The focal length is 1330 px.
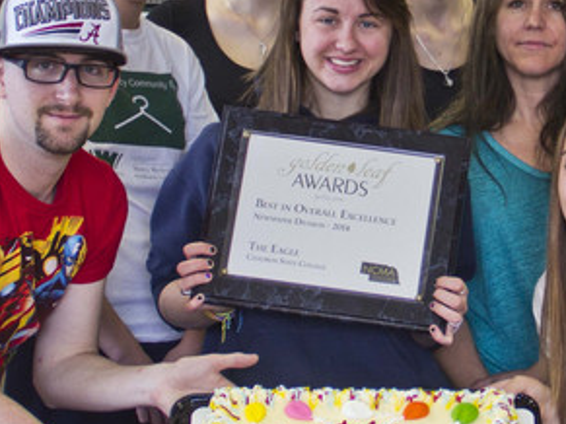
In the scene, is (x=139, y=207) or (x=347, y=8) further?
(x=139, y=207)

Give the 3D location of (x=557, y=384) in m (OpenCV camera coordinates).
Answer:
(0.44, 0.28, 2.12)

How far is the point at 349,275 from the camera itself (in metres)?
2.20

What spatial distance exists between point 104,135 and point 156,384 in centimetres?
78

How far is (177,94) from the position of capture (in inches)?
110

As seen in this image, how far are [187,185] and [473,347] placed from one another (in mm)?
578

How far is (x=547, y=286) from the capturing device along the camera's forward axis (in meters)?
2.17

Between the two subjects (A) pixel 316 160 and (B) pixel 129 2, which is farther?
(B) pixel 129 2

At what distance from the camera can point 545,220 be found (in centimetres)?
240

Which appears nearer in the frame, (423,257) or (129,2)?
(423,257)

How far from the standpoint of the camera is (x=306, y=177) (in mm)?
2223

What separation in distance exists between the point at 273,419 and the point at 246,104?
76 centimetres

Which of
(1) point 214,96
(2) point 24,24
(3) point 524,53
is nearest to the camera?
(2) point 24,24

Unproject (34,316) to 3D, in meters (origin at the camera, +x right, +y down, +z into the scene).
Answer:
(-0.40, 0.17, 2.21)

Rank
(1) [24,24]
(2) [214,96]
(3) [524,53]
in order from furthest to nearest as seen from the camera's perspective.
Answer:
(2) [214,96] → (3) [524,53] → (1) [24,24]

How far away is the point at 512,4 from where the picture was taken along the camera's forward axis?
2467 mm

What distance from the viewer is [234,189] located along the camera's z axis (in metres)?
2.23

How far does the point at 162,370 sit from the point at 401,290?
405 mm

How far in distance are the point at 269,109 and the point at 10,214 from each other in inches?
19.3

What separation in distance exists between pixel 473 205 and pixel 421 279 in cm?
28

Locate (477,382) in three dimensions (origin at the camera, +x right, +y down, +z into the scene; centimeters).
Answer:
(34, 30, 233)

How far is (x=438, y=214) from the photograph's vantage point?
220cm

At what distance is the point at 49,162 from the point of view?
6.89ft
